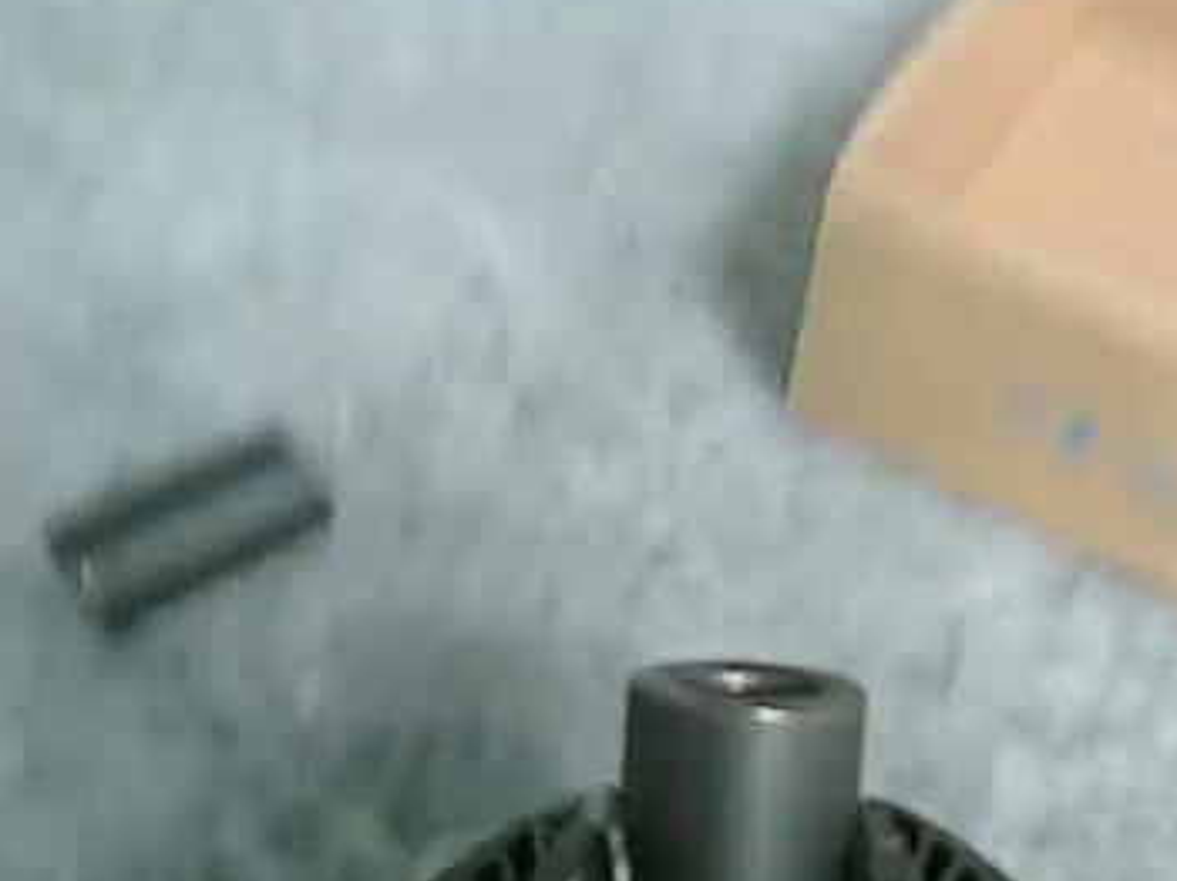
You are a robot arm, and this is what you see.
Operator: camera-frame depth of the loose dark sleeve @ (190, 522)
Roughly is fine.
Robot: 20 centimeters
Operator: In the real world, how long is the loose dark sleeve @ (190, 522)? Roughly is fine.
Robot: 3 centimeters
